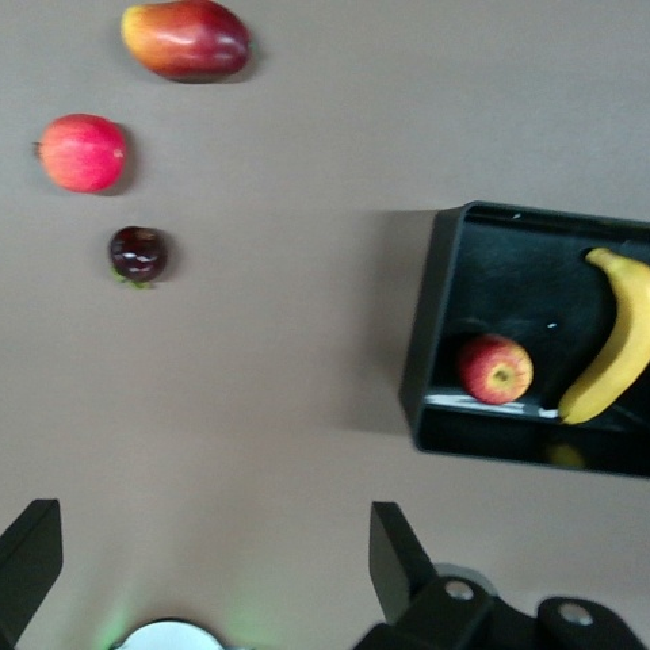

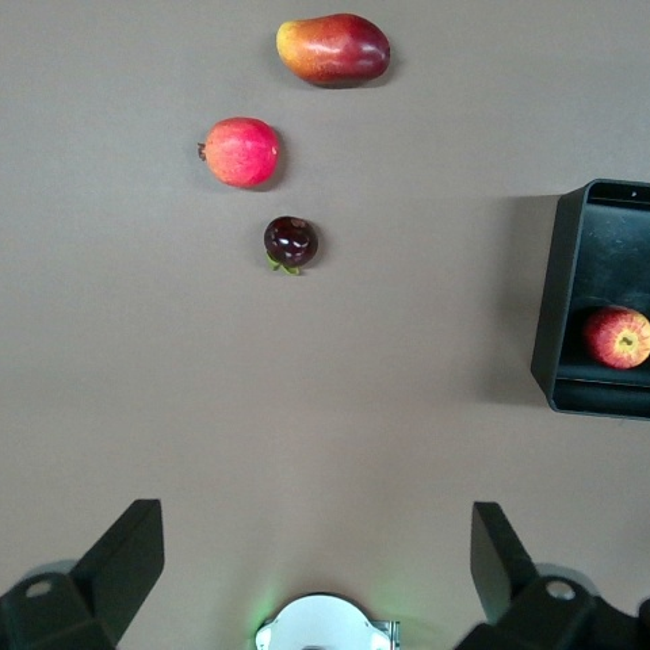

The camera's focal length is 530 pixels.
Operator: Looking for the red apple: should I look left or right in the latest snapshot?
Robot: right
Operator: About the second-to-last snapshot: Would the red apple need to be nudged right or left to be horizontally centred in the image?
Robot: left
